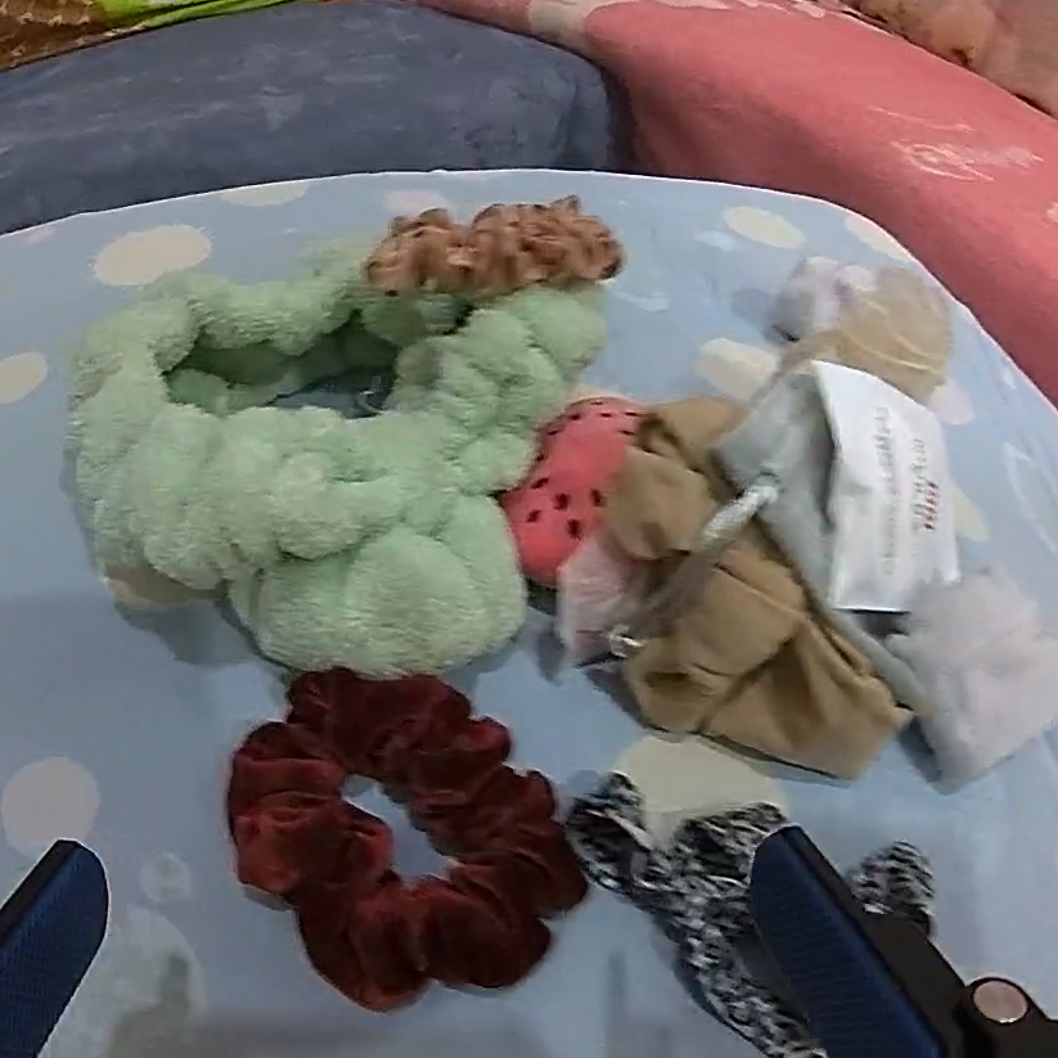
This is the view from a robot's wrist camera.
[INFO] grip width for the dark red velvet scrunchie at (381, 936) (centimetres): 6.2
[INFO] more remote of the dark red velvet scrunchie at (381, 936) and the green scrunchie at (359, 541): green scrunchie
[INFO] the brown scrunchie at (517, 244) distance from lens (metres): 0.191
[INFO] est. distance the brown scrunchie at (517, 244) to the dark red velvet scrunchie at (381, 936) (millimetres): 171
